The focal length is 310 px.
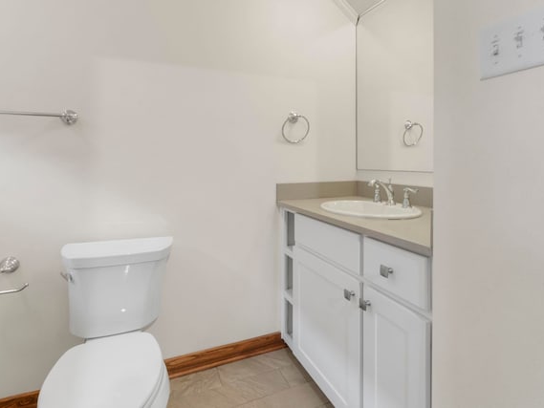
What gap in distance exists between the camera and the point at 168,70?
1.52 m

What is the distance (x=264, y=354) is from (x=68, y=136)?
1.52 meters

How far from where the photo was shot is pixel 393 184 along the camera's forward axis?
1.73m

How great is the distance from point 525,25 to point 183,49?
142cm

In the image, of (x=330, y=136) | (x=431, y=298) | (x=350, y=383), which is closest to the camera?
(x=431, y=298)

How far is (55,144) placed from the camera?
1353 mm

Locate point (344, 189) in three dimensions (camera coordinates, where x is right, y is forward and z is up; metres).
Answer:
(0.47, 1.98, 0.09)

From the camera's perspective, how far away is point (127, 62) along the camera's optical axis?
1.45m

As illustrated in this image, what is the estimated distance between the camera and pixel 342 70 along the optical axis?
6.34 feet

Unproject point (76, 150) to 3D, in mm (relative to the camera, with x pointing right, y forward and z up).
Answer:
(-879, 1387, 241)

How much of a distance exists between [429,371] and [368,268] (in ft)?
1.10

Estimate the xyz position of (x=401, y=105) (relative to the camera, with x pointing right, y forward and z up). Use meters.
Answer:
(0.71, 1.68, 0.54)

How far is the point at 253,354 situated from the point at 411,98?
167 cm

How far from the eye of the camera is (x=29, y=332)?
1.36m

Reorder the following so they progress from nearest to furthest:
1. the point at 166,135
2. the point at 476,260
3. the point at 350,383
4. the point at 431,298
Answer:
the point at 476,260, the point at 431,298, the point at 350,383, the point at 166,135

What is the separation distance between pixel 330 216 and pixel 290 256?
0.54m

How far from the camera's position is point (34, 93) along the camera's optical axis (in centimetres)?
132

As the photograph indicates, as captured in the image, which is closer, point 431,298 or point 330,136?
point 431,298

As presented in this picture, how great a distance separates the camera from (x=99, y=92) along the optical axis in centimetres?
141

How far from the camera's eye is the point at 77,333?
121 cm

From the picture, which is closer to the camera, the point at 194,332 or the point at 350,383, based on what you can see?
the point at 350,383

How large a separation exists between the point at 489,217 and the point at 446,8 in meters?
0.46

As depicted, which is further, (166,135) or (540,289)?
(166,135)
